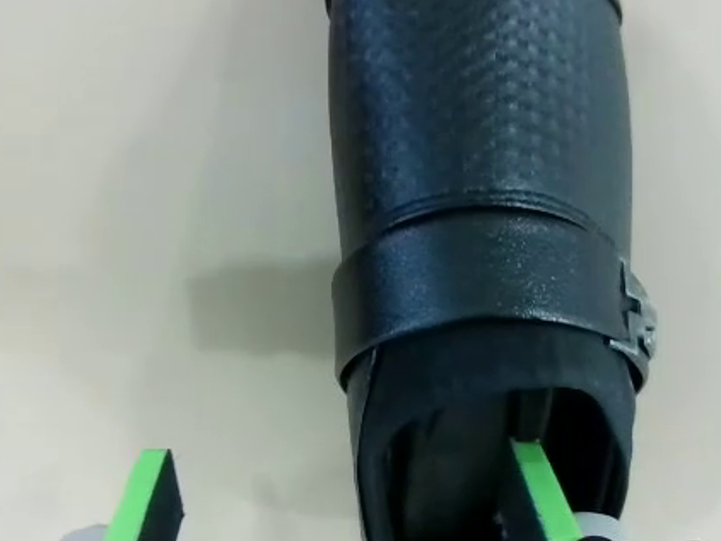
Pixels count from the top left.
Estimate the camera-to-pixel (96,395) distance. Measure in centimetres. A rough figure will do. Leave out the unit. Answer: 22
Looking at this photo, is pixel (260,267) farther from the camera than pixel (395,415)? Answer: Yes
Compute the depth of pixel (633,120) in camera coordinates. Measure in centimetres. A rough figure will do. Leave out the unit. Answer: 19
